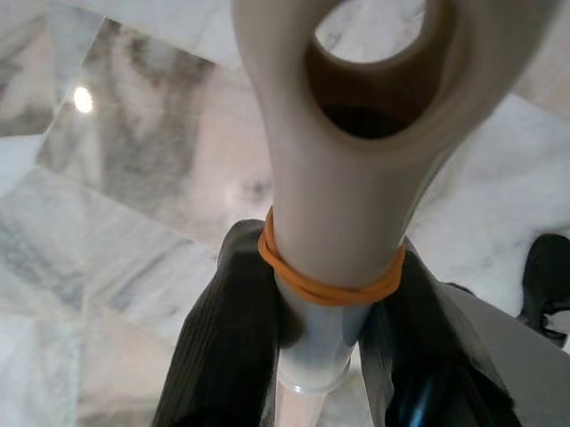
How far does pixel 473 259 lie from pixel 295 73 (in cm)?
65.7

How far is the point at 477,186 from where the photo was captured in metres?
0.614

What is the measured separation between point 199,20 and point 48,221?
1.659 feet

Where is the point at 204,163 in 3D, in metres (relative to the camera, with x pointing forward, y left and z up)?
(0.683, 0.157, 0.094)

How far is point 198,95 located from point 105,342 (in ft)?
1.780

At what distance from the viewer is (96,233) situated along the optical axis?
28.78 inches

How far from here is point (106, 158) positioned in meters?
0.710

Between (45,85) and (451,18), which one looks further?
(45,85)

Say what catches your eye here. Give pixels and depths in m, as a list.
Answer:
- beige handle (343, 178): 0.066 m

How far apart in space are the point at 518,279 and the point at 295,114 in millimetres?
693

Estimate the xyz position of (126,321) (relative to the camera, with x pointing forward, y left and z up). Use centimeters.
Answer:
(74.5, 33.1, -22.4)

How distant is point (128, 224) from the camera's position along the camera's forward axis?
717mm

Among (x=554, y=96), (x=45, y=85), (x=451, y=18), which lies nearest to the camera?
(x=451, y=18)

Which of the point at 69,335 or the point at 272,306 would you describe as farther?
the point at 69,335

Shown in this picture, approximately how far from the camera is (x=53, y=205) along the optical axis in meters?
0.741

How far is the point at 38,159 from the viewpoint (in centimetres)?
73.6

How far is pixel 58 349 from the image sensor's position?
78.3 centimetres

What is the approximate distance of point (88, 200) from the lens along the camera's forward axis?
2.382ft
